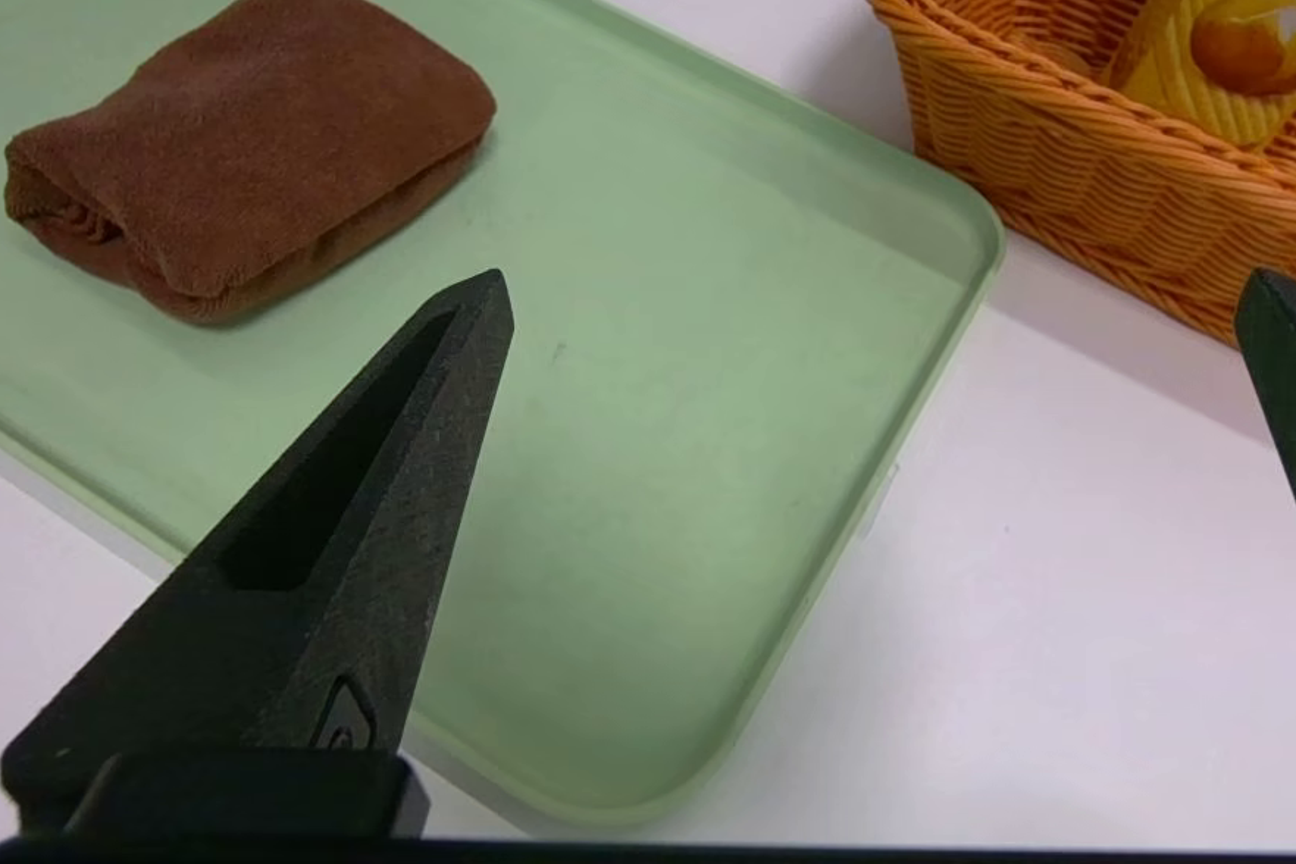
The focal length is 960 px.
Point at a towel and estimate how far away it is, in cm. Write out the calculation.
Position in the image: (252, 135)
Edge pixels: (75, 264), (435, 43)
Size in pixels = √((435 − 75)² + (264 − 43)²) = 422 px
Actual size ≈ 12.7 cm
Depth = focal length × actual size / size in pixels = 960 × 12.7 / 422 = 28.9 cm
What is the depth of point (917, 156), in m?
0.387
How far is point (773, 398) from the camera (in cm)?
30.8
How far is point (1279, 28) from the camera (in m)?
0.313
